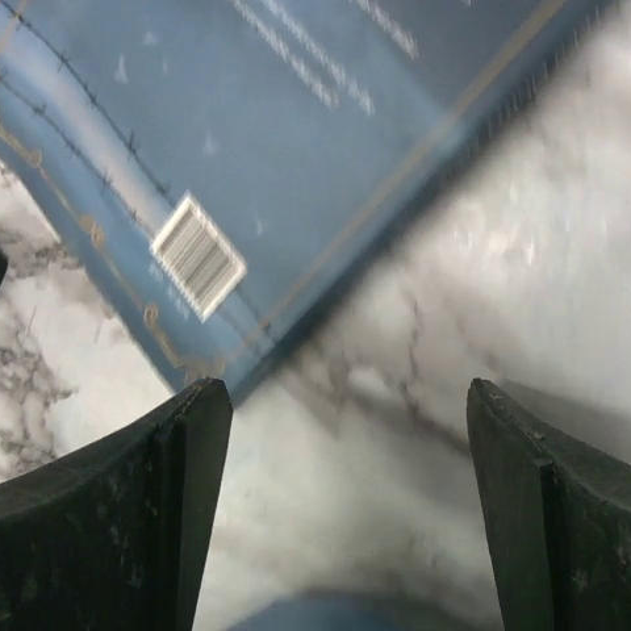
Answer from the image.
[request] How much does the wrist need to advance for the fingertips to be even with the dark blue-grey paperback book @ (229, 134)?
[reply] The forward offset of the dark blue-grey paperback book @ (229, 134) from the gripper's fingertips along the tool axis is 0.062 m.
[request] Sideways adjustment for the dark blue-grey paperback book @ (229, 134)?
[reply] The left-right offset of the dark blue-grey paperback book @ (229, 134) with respect to the end effector is 0.033 m to the left.
